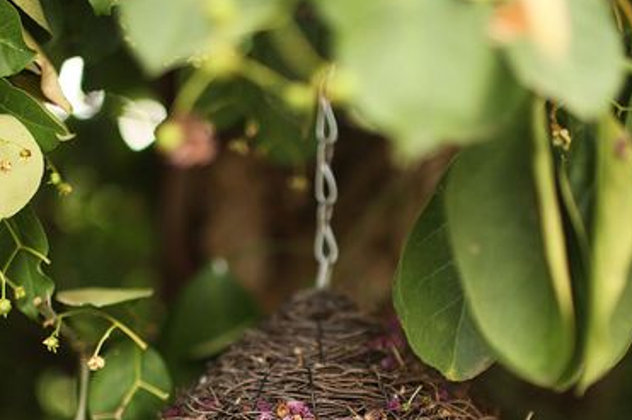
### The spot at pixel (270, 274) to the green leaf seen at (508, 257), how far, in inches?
about 19.4 inches

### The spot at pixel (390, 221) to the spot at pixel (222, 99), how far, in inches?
about 7.7 inches

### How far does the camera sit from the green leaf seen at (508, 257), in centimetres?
about 61.7 centimetres

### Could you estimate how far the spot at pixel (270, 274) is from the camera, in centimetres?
about 110.1 centimetres

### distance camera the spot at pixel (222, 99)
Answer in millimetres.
about 890 millimetres

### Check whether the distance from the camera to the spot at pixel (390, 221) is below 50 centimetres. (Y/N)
N

